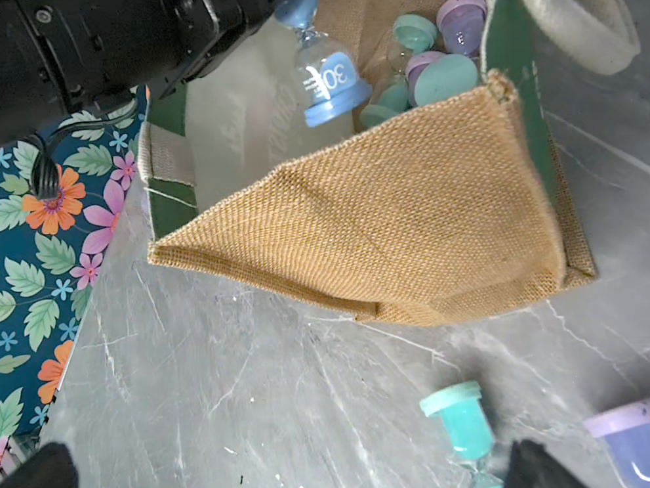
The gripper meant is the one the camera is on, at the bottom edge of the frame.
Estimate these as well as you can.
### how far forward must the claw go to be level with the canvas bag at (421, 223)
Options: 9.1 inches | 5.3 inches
5.3 inches

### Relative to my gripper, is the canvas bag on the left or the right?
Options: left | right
right

